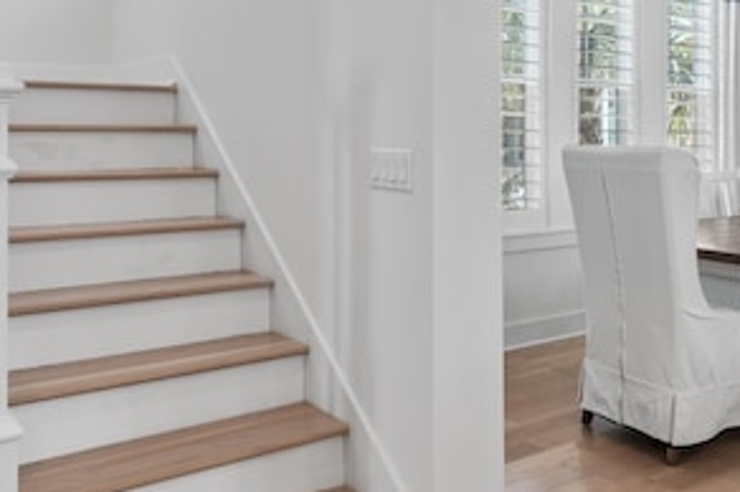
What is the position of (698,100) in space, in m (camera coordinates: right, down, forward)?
(2.29, -1.02, 5.59)

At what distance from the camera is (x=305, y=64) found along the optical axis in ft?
8.40

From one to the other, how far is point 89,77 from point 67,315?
1.87m

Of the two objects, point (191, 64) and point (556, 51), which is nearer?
point (191, 64)

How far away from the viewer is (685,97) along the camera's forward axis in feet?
18.1

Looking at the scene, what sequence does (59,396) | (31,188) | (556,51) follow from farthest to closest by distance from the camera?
(556,51)
(31,188)
(59,396)

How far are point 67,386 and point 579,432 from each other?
204cm

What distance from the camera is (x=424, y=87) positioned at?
6.64 feet

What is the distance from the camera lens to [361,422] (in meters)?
2.38

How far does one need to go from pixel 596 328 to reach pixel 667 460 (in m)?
0.54

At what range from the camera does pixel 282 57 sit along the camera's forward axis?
269 cm

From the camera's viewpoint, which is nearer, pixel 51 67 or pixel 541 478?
pixel 541 478

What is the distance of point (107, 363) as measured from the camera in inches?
96.7

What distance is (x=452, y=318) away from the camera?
6.92 ft

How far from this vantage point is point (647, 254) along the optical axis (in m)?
2.97

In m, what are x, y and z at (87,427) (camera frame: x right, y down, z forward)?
(-0.75, 0.47, 2.32)

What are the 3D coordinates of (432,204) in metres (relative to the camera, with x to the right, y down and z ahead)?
(0.16, -0.11, 2.04)

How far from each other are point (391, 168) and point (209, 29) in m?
1.41

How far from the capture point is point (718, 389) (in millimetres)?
3095

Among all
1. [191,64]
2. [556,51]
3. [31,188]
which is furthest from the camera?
[556,51]

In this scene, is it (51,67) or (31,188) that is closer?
(31,188)

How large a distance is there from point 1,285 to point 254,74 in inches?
52.5

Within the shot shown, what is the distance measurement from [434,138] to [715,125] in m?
4.37
